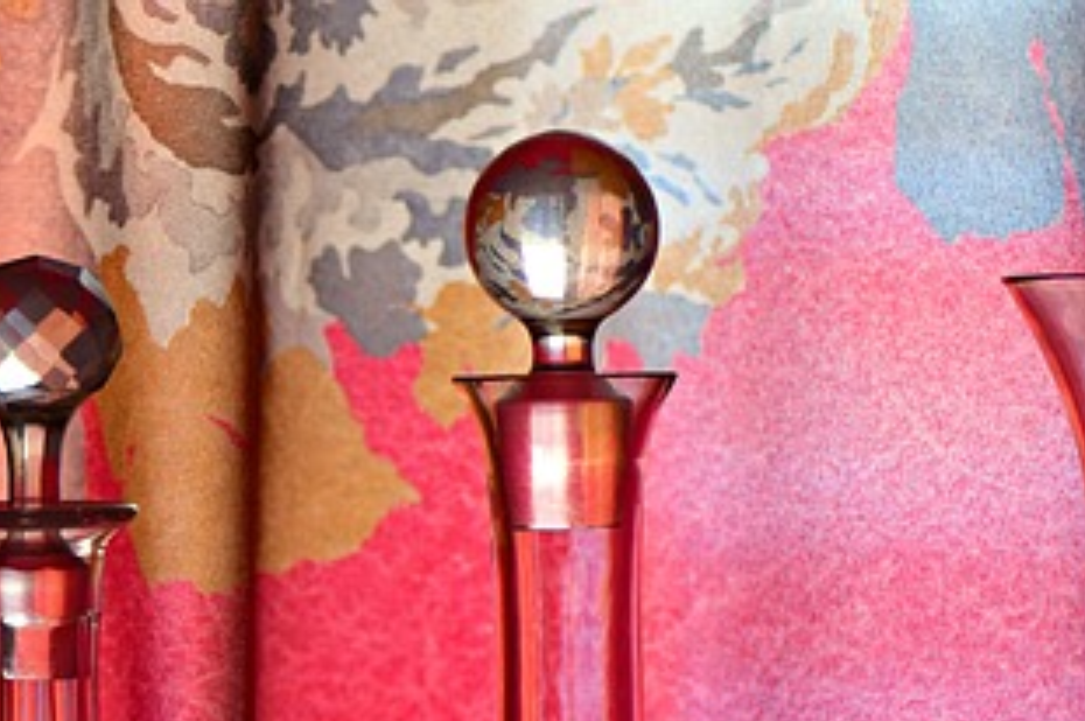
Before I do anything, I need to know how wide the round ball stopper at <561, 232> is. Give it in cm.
4.3
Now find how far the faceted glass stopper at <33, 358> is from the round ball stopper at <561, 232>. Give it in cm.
12.7
